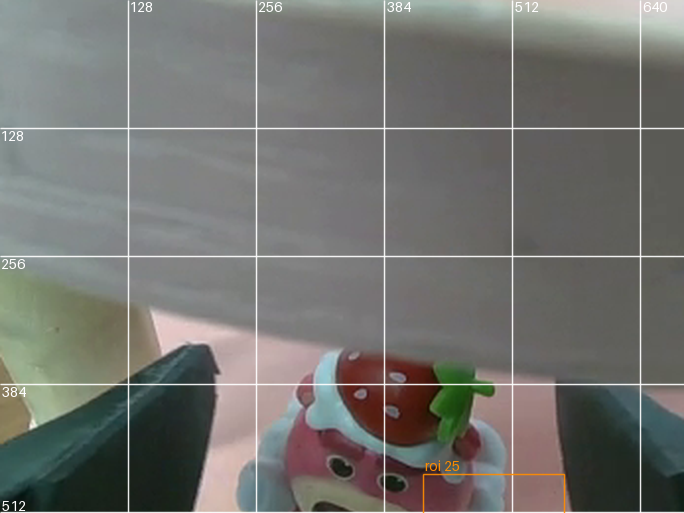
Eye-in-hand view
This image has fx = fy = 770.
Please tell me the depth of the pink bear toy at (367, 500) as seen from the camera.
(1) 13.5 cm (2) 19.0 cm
(1) 13.5 cm
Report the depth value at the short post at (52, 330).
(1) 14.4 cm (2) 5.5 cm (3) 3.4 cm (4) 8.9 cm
(1) 14.4 cm
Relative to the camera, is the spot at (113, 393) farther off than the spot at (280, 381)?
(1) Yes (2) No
(2) No
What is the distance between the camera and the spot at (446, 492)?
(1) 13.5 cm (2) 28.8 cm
(1) 13.5 cm
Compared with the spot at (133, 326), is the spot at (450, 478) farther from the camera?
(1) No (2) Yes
(1) No
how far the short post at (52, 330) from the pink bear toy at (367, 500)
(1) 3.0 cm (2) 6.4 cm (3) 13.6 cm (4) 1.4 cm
(2) 6.4 cm
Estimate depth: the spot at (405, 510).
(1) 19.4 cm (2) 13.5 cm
(2) 13.5 cm
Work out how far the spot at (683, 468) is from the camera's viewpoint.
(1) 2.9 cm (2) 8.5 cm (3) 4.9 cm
(2) 8.5 cm
